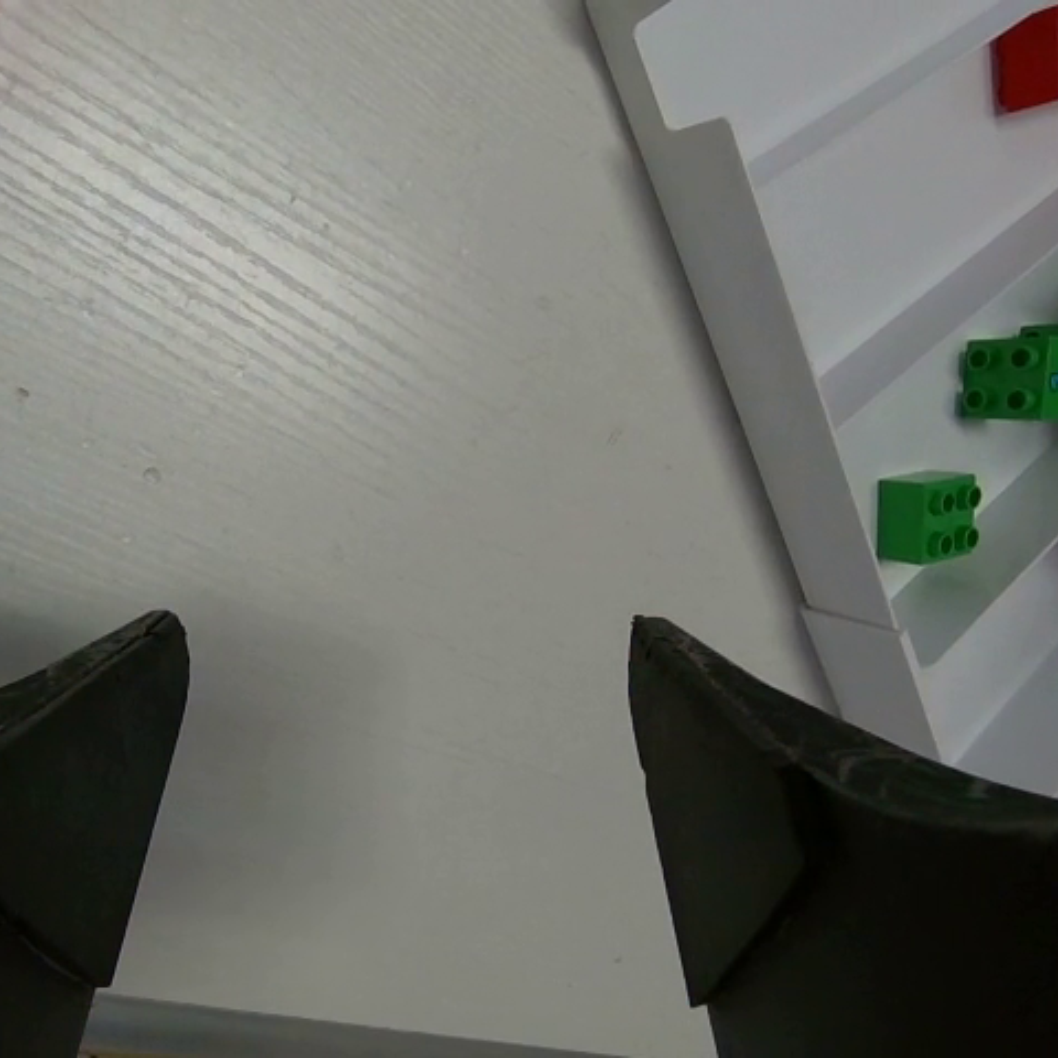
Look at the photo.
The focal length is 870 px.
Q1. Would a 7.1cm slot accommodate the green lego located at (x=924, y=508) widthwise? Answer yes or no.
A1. Yes.

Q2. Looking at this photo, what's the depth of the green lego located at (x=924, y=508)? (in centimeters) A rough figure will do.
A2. 32cm.

